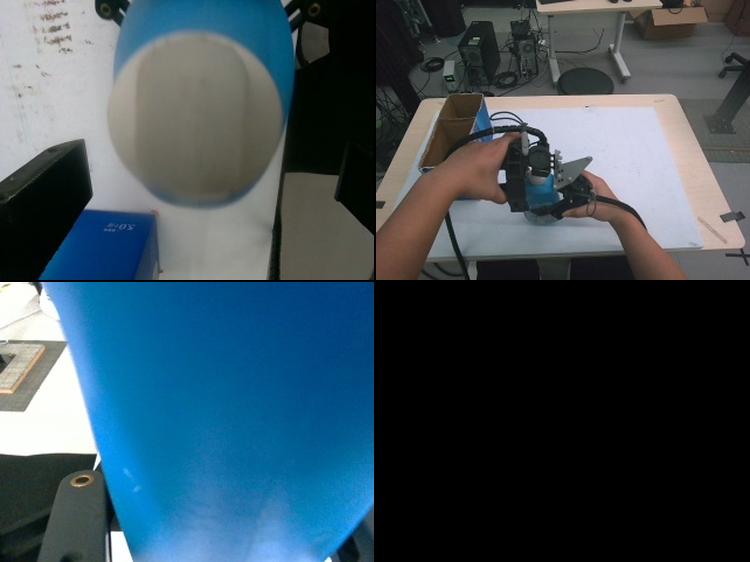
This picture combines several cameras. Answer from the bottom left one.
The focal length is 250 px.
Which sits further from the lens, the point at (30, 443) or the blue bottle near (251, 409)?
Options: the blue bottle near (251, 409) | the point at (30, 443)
the point at (30, 443)
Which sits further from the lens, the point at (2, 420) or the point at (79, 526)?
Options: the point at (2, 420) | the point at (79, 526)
the point at (2, 420)
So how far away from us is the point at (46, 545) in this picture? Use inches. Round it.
2 in
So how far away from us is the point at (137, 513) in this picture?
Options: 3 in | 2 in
3 in
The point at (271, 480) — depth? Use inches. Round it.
2 in
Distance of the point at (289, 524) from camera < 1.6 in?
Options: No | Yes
No
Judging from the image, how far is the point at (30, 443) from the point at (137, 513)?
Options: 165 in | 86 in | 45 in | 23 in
45 in
